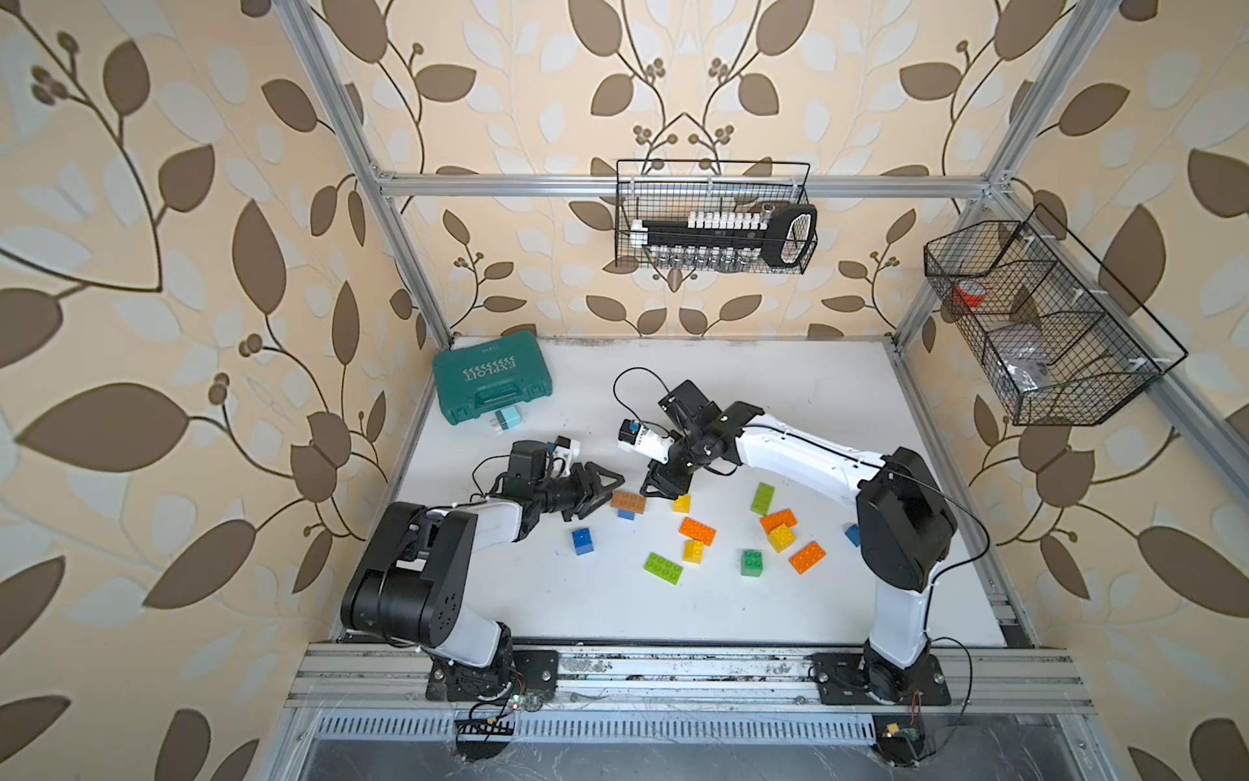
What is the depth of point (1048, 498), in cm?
83.0
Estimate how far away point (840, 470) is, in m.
0.532
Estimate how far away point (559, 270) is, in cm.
110.5
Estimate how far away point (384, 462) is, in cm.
100.1
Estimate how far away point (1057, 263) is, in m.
0.757
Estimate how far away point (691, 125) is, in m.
0.862
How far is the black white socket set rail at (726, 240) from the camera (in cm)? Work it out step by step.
Edge pixels: (724, 211), (728, 270)
Real size ≈ 11.0 cm
Apparent size = sqrt((728 - 724)^2 + (270 - 211)^2) = 59 px
Focal length ≈ 480 px
Depth = focal length * real size / apparent size = 480 * 11.0 / 59 = 89.5 cm
